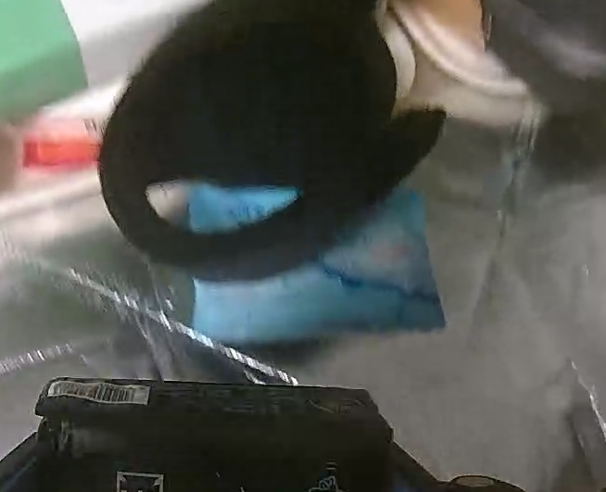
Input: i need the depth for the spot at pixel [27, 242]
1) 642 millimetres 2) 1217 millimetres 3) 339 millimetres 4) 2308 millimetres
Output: 3
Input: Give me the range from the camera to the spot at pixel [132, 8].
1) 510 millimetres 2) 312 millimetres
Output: 2
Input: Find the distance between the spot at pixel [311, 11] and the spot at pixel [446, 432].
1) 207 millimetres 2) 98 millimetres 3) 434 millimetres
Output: 1
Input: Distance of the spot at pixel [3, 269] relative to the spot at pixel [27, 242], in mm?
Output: 20 millimetres
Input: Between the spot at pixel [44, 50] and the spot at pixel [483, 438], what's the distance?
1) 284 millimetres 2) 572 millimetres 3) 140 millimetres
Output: 1
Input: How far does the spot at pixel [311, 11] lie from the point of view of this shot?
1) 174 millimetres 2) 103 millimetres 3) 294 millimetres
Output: 3
